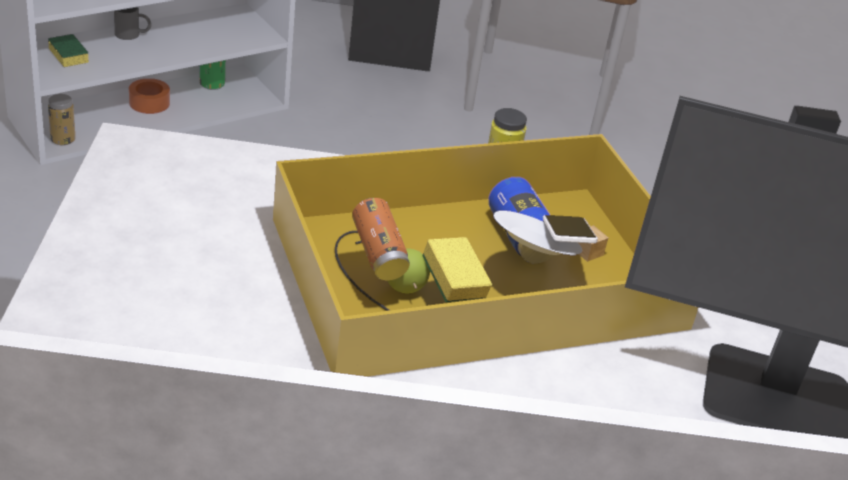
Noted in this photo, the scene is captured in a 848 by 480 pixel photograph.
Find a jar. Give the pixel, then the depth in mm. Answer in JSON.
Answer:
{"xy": [381, 239], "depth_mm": 1856}

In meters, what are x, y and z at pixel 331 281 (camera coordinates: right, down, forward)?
(-0.149, 0.067, 1.939)

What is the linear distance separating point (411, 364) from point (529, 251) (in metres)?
0.335

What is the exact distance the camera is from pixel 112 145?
217.1cm

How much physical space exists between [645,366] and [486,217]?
0.420m

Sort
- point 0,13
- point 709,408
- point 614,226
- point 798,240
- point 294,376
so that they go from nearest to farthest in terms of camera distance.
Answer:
point 294,376
point 798,240
point 709,408
point 614,226
point 0,13

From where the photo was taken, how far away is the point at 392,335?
5.721ft

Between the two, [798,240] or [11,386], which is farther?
[798,240]

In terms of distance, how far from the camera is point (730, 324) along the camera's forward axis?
6.501 ft

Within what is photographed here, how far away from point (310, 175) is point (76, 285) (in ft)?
1.374

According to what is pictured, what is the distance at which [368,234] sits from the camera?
187.1cm

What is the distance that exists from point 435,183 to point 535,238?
25.4cm

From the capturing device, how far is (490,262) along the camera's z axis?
6.659 feet

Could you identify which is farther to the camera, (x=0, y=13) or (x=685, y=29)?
(x=685, y=29)

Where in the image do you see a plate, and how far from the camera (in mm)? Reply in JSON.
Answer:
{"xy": [534, 234], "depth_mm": 1962}

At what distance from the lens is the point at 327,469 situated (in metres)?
1.207

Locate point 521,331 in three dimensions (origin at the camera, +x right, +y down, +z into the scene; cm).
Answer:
(14.8, 13.9, 182.8)

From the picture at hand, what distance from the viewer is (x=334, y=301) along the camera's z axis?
172.2 cm

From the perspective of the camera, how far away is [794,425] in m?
1.795
